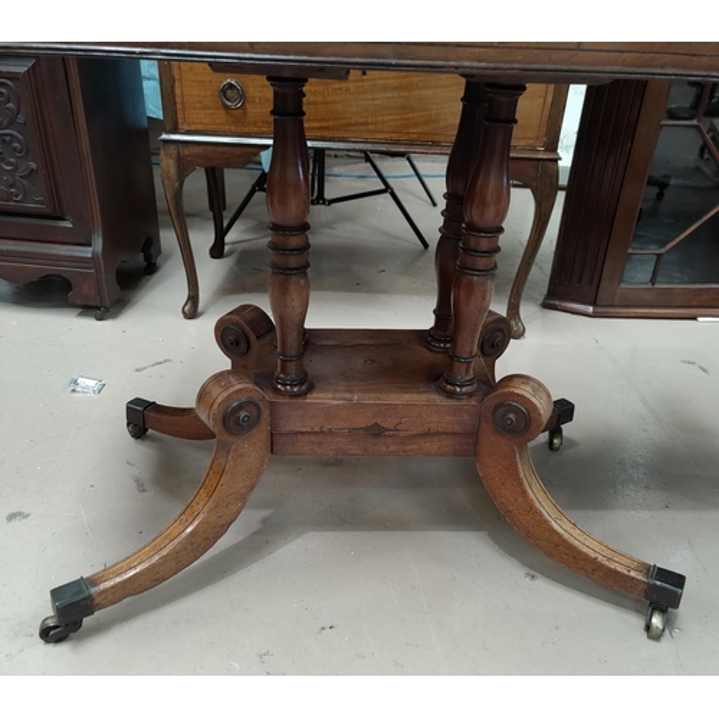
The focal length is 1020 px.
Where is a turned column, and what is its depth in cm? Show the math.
Location: (289, 233)
Edges: (286, 78), (289, 394)
Span in pixels = √((289 - 286)² + (394 - 78)²) = 316 px
Physical span ≈ 43.4 cm
Depth = focal length × physical span / span in pixels = 1020 × 43.4 / 316 = 140.1 cm
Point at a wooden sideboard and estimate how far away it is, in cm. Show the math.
Location: (338, 122)
Edges: (166, 122), (557, 145)
Span in pixels = √((557 - 166)² + (145 - 122)²) = 392 px
Physical span ≈ 75.9 cm
Depth = focal length × physical span / span in pixels = 1020 × 75.9 / 392 = 197.5 cm
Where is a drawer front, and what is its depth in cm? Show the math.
Location: (345, 107)
Edges: (167, 101), (550, 115)
Span in pixels = √((550 - 167)² + (115 - 101)²) = 383 px
Physical span ≈ 73.8 cm
Depth = focal length × physical span / span in pixels = 1020 × 73.8 / 383 = 196.5 cm
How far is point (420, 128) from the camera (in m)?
1.987
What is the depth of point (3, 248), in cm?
211.9
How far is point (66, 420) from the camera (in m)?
1.809
